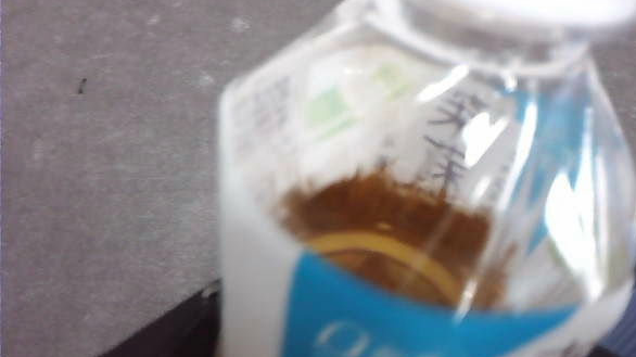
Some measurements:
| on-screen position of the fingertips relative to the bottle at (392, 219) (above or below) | below |
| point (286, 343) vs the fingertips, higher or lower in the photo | lower |
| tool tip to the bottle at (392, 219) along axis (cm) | 10 |
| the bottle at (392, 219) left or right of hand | right |
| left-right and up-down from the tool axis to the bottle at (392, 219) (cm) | right: 2, down: 3 |
